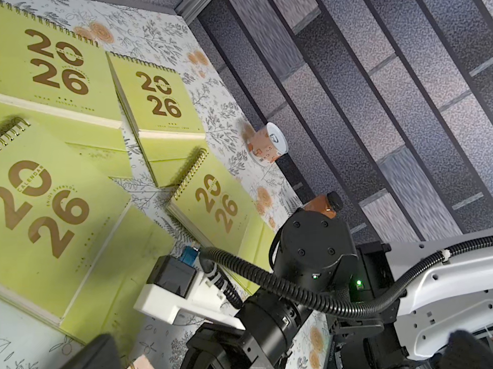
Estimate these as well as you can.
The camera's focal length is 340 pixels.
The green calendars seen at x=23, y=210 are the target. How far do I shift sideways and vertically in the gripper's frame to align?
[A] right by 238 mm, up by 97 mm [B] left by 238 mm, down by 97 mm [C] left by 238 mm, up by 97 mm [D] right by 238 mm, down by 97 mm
[B]
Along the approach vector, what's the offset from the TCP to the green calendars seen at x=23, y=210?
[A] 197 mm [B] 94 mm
[A]
